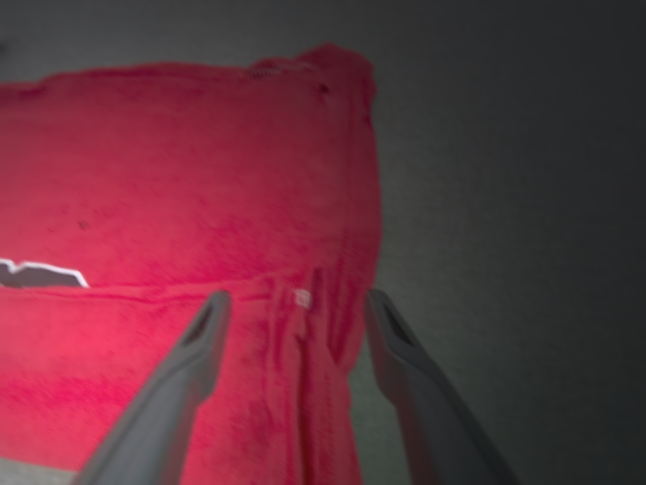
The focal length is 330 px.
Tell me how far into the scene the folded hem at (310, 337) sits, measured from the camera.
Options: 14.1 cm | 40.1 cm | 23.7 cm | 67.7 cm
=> 14.1 cm
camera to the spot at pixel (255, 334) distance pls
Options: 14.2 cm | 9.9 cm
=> 14.2 cm
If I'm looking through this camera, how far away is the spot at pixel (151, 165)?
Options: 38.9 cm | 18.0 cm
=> 18.0 cm
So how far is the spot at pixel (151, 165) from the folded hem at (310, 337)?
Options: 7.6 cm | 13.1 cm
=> 13.1 cm
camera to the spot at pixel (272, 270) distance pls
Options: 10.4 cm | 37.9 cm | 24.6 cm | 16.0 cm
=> 16.0 cm
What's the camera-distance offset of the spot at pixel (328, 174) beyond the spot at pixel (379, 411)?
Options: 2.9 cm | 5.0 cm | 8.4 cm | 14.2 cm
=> 2.9 cm
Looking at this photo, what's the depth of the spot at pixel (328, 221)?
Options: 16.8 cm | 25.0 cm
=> 16.8 cm
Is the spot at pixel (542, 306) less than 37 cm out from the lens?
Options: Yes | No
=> Yes
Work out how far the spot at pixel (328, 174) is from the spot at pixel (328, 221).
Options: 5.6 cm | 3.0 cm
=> 3.0 cm
